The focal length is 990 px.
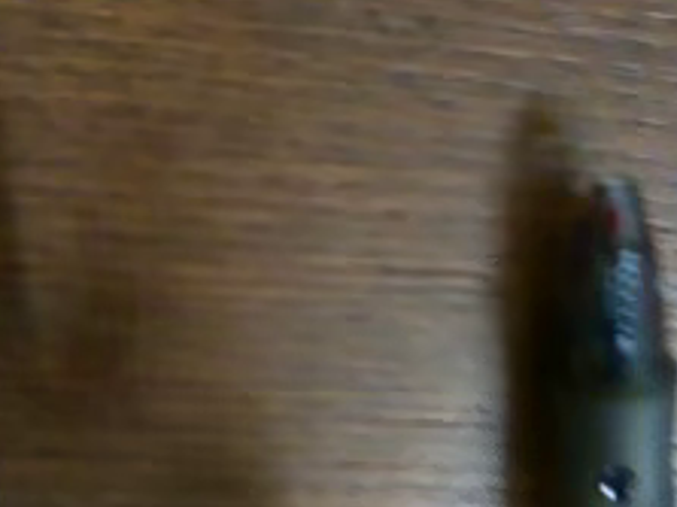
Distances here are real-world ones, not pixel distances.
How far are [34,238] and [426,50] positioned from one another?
38 millimetres

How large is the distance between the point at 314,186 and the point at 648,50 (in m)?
0.031

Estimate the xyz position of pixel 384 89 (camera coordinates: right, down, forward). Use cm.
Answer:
(0.3, -1.4, 9.0)

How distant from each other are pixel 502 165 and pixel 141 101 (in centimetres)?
3.3

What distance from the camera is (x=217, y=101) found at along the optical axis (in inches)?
3.42

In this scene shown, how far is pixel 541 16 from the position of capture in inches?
3.59

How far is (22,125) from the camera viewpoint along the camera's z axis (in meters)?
0.084

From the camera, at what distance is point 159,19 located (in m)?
0.084

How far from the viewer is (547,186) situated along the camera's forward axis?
0.096 meters

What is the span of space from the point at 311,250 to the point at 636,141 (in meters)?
0.031

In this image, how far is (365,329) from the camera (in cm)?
9.6

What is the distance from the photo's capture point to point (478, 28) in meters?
0.090

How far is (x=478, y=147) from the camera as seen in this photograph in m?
0.093

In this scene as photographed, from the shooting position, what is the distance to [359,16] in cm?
8.8

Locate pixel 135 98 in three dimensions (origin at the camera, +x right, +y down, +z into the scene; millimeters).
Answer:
(-18, -13, 85)

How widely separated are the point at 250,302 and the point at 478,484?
0.032 m

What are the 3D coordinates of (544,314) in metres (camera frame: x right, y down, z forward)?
(0.019, 0.006, 0.099)
